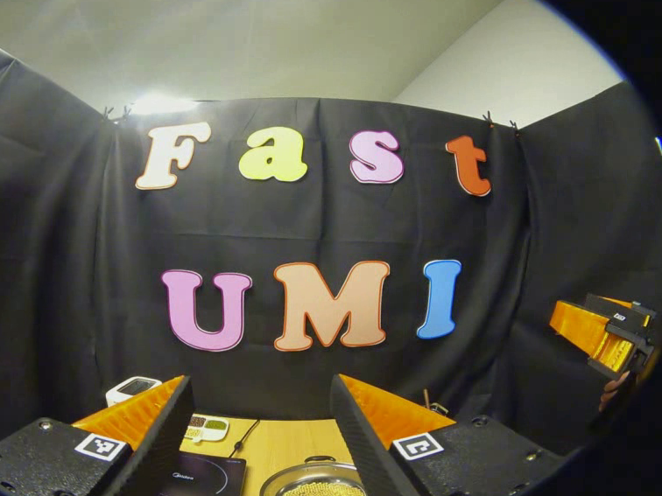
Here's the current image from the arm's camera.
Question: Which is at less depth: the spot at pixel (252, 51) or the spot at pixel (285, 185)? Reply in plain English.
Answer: The spot at pixel (285, 185) is the nearer one.

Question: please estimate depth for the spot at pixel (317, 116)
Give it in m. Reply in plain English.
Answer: Its depth is about 0.873 metres.

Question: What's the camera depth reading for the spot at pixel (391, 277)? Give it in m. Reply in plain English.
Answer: It's roughly 0.830 metres from the lens.

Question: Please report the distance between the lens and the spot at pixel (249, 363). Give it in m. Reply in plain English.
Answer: 0.758 metres, roughly.

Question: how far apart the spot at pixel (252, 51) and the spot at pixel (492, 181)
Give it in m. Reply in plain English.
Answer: Somewhere around 1.838 metres.

